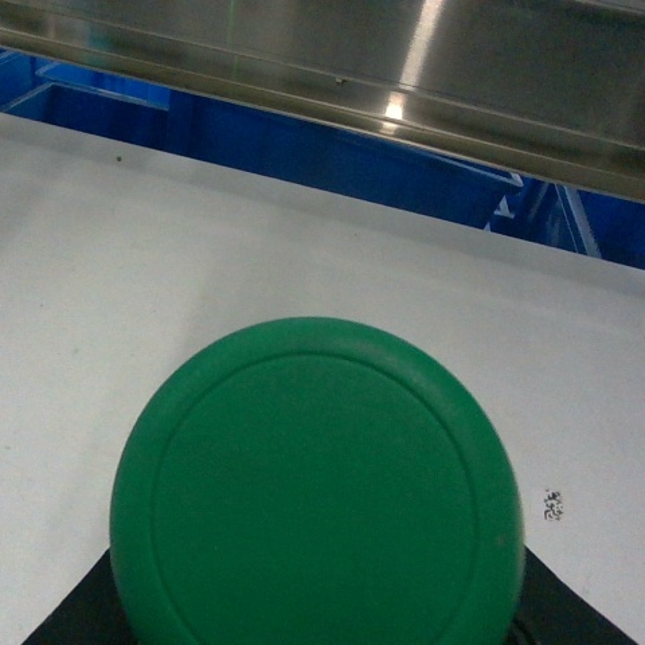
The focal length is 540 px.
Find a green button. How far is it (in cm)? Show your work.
Position in the image: (319, 491)
Edge pixels: (114, 481), (515, 481)
Apparent span = 515 - 114 = 401 px
Physical span ≈ 5.0 cm
Depth = focal length × physical span / apparent span = 540 × 5.0 / 401 = 6.7 cm
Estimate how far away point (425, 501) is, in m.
0.064
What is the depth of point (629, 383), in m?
0.368
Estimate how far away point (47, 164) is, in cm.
43.8
